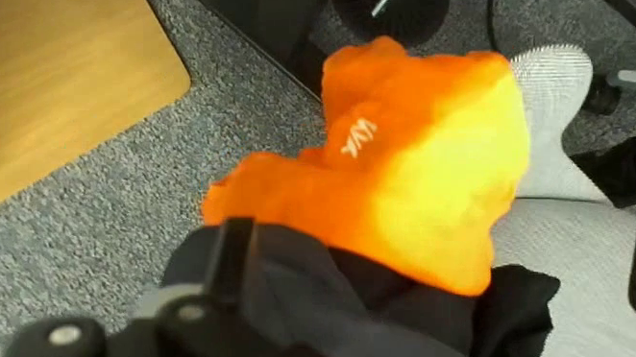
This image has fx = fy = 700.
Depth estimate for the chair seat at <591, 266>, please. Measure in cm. Around 76.5 centimetres
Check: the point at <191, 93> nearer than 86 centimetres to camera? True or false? False
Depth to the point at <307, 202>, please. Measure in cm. Around 40.6 centimetres
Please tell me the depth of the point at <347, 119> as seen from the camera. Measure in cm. Around 46.0 centimetres
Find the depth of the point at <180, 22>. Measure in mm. Around 1201 millimetres
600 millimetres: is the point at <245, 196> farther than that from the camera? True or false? False
